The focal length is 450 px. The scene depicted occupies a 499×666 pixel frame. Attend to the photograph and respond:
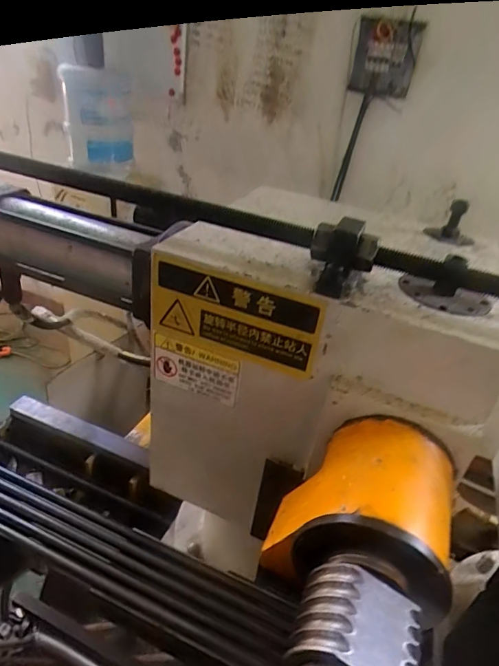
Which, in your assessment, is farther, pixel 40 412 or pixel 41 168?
pixel 40 412

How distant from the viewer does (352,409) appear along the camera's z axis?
17.90 inches

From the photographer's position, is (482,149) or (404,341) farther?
(482,149)

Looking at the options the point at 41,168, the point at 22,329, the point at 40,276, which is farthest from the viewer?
the point at 22,329

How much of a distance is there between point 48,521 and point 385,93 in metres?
1.413

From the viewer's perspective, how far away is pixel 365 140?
4.598ft

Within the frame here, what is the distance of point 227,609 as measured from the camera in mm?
373

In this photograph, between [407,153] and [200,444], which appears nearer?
[200,444]

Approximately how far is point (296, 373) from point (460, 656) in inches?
15.03

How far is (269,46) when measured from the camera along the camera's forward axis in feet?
4.625

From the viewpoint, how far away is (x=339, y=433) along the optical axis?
458mm

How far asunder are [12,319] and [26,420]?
1231 mm

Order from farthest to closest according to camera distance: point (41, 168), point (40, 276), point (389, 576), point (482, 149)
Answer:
point (482, 149)
point (40, 276)
point (41, 168)
point (389, 576)

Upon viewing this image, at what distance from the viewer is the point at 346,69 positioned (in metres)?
1.367

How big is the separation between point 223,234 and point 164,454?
0.312 meters

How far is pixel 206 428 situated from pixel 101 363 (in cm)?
96.7

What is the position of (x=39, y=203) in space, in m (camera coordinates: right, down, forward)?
(-0.306, -0.189, 0.650)

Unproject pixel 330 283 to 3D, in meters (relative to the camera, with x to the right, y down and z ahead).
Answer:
(0.079, -0.048, 0.434)

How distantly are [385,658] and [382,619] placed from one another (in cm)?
2.2

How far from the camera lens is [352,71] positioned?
131.0 cm

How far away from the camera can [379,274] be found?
0.490 meters

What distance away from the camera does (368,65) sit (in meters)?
1.289

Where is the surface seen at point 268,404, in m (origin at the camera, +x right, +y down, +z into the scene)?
(0.022, 0.083, 0.523)
